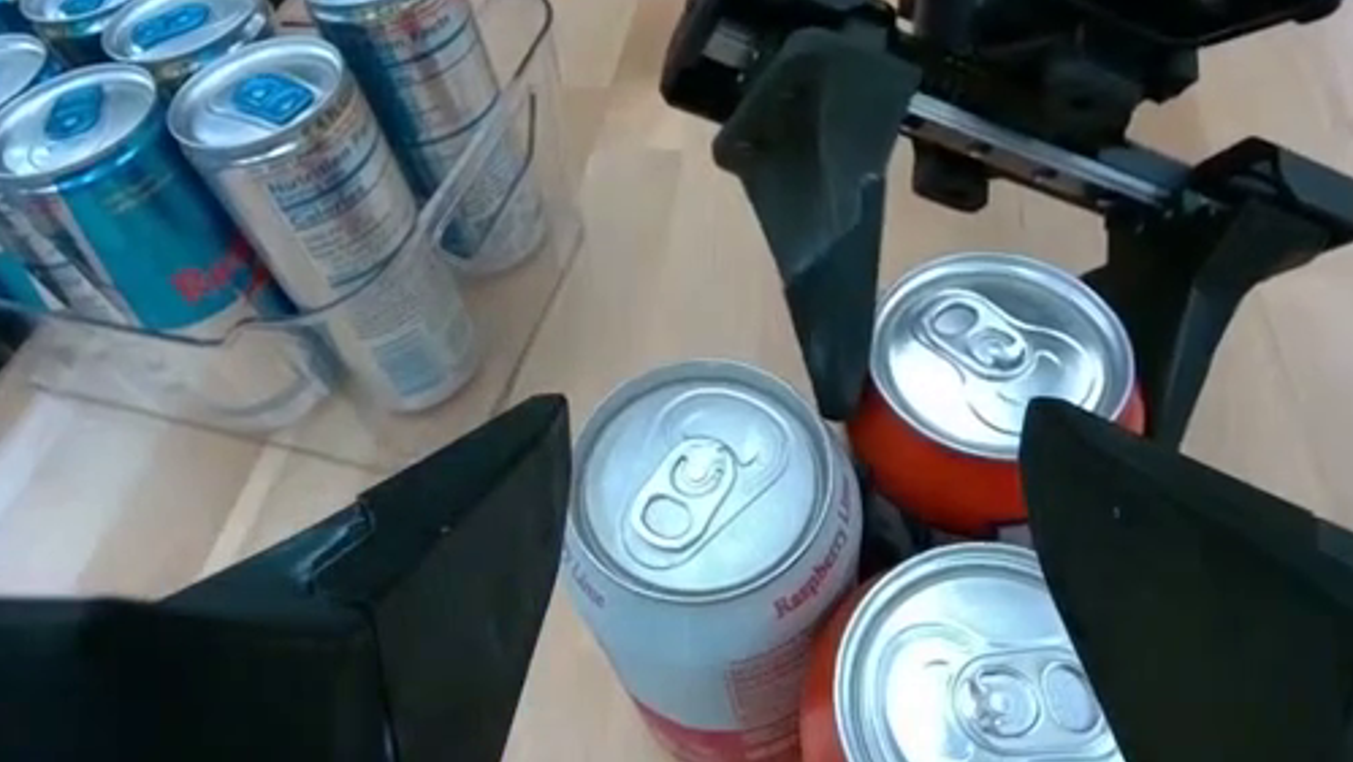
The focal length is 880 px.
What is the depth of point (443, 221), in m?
0.297
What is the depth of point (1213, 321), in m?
0.211
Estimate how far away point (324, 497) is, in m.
0.320
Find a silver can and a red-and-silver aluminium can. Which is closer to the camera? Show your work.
Silver can: pixel (275, 128), depth ≈ 24.2 cm
Red-and-silver aluminium can: pixel (996, 332), depth ≈ 18.7 cm
Depths: 18.7 < 24.2
Answer: red-and-silver aluminium can
